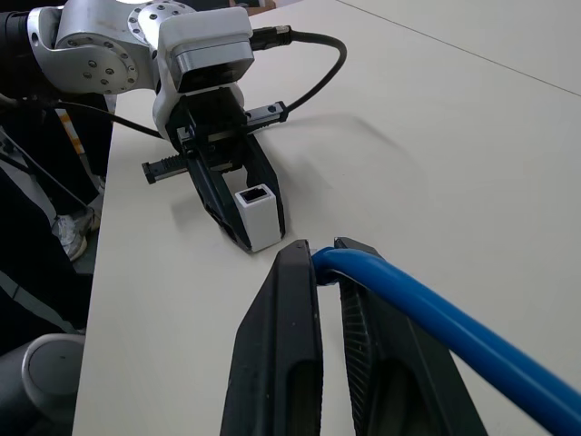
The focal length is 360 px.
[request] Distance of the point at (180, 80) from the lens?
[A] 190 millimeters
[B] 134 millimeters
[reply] A
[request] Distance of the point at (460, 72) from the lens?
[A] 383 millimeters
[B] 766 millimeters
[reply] A
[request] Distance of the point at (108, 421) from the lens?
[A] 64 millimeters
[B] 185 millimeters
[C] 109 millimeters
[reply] B
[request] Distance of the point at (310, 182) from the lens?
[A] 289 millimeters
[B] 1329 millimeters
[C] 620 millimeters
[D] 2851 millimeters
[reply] A
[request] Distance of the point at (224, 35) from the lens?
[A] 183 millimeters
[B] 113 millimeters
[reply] A
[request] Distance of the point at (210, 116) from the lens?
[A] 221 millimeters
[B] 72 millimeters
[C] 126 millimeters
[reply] A
